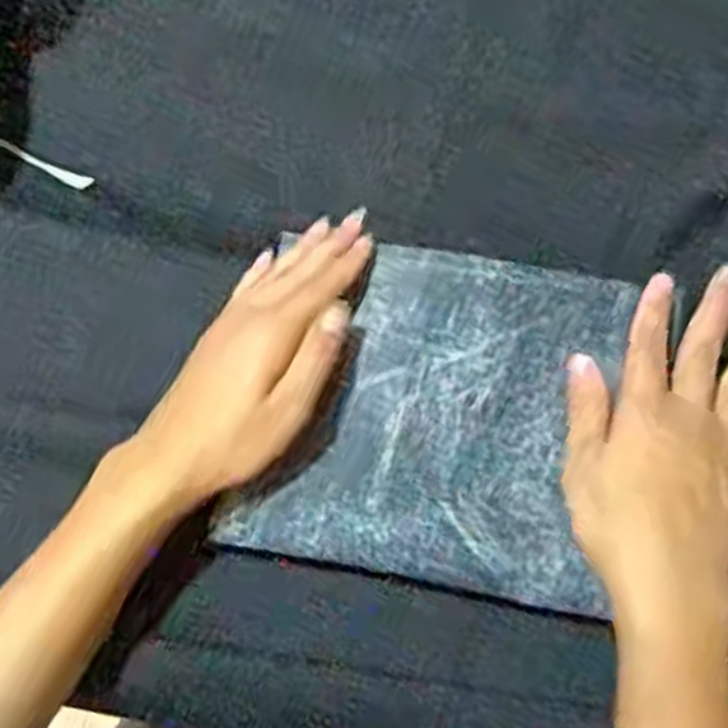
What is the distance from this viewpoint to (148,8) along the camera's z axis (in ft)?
1.83

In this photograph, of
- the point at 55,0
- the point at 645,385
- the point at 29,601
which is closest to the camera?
the point at 29,601

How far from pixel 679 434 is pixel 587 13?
0.844 ft

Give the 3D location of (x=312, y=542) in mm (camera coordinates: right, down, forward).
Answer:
(-24, 83, 447)

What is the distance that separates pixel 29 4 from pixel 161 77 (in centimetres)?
7.8

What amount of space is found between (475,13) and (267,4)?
11.9 centimetres

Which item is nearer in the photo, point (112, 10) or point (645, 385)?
point (645, 385)

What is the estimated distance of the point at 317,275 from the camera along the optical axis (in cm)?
45.8

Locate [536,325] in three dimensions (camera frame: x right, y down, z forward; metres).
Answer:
(0.083, -0.018, 0.475)

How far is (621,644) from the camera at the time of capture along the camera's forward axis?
0.40m

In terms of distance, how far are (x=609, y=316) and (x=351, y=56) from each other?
0.716ft

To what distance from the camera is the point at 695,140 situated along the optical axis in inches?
21.78

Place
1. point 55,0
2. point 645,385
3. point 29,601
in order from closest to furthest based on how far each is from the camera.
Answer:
point 29,601 < point 645,385 < point 55,0

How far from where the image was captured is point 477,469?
1.511ft

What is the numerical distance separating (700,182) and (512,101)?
11.4 centimetres

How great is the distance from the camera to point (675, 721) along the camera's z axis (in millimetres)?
387

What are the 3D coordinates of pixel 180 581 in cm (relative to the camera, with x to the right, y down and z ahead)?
(-8.8, 10.4, 46.0)

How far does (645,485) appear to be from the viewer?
0.42 m

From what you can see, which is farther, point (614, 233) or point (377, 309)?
point (614, 233)

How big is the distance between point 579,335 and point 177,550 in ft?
0.72

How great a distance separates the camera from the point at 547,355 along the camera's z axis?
1.551 ft

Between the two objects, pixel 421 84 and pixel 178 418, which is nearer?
pixel 178 418

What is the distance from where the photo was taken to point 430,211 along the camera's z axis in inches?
22.00
